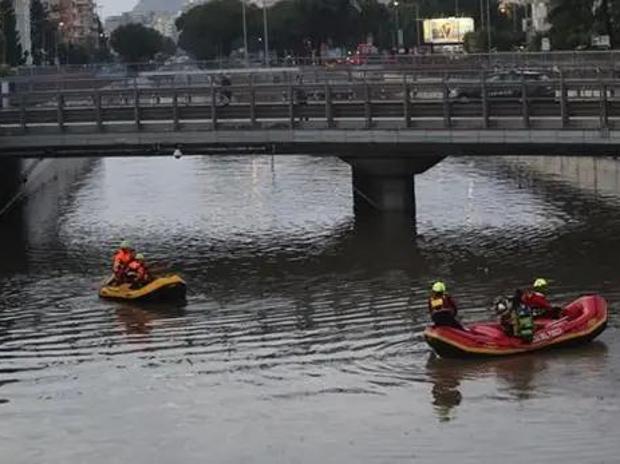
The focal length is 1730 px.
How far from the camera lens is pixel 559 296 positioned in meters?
39.2

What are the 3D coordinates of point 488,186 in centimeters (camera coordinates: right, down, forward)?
(717, -183, 6940)

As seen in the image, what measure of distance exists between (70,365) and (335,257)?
1580cm

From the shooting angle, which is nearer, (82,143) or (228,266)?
(228,266)

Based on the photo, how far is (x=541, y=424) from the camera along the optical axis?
86.9ft

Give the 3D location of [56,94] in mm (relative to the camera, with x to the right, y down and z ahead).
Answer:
(-8119, -4425, 55528)

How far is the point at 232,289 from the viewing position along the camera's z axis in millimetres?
42219

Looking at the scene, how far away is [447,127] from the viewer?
51103mm

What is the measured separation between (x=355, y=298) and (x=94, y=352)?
7804 millimetres

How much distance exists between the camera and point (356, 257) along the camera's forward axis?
4717 cm

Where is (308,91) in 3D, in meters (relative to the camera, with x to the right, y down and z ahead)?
(-0.05, -5.38, 66.13)

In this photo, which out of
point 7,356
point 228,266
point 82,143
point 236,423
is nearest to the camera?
point 236,423

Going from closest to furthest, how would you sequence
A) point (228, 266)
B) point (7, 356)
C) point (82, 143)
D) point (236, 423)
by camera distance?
point (236, 423), point (7, 356), point (228, 266), point (82, 143)

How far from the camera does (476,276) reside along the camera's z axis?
141 ft

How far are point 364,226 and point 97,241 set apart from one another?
834 cm

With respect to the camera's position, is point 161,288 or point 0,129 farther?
point 0,129

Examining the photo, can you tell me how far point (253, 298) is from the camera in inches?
1597

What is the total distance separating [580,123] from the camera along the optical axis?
4914cm

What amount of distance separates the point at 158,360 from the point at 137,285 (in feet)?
23.3

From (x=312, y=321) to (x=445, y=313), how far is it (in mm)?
5614

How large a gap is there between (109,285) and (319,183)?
32046 mm

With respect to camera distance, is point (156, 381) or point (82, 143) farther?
point (82, 143)

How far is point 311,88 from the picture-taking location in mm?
56599
